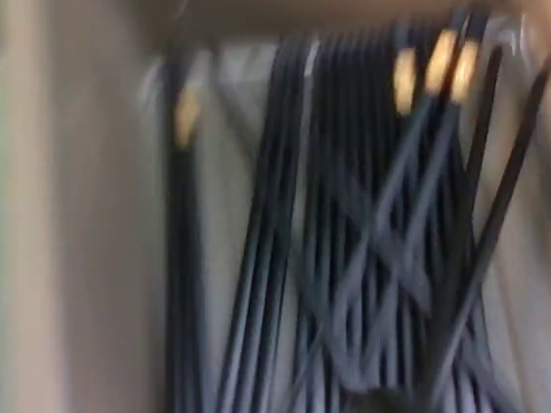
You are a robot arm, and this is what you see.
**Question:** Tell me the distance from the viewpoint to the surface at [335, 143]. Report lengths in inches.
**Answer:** about 13.5 in

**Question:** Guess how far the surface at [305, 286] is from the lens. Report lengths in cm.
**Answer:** about 32.4 cm

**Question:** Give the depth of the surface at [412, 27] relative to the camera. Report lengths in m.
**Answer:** about 0.361 m

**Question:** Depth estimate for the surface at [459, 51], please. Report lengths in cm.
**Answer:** about 35.1 cm

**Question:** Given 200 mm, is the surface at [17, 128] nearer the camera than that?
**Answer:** no

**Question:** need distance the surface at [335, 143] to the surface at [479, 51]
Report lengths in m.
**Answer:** about 0.066 m

